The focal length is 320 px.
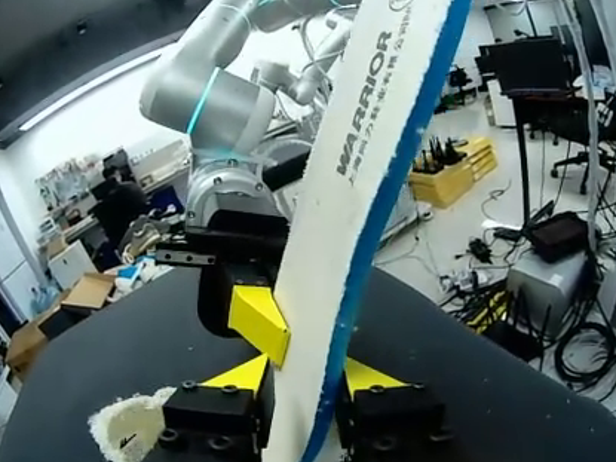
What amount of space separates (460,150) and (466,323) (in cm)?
158.3

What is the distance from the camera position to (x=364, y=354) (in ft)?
0.86

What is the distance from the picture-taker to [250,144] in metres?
0.34

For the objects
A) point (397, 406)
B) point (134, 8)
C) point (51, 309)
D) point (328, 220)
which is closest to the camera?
point (397, 406)

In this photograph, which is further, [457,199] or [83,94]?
[83,94]

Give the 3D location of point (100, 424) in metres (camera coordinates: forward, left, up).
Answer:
(0.099, 0.095, -0.087)

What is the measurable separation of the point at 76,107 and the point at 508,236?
5.30m

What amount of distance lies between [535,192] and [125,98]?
498.7 centimetres

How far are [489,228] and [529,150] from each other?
1568mm

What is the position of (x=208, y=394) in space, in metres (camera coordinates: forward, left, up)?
(0.078, 0.029, -0.047)

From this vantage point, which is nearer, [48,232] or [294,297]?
[294,297]

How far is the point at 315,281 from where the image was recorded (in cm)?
10.9

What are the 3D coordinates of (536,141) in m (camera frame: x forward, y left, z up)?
(2.572, -2.404, 0.968)

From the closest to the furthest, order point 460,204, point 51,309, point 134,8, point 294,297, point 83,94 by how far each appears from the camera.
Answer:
1. point 294,297
2. point 51,309
3. point 460,204
4. point 134,8
5. point 83,94

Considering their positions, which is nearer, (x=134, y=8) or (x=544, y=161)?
(x=544, y=161)

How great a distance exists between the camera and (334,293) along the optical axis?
0.309 feet

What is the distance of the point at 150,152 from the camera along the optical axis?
4.12 m

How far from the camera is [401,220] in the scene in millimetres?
1864

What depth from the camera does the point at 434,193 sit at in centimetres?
204.5

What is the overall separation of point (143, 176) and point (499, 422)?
4.82 metres

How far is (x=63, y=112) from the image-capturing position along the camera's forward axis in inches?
133.02

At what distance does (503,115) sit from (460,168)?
2.08 metres

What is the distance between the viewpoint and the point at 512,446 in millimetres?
132
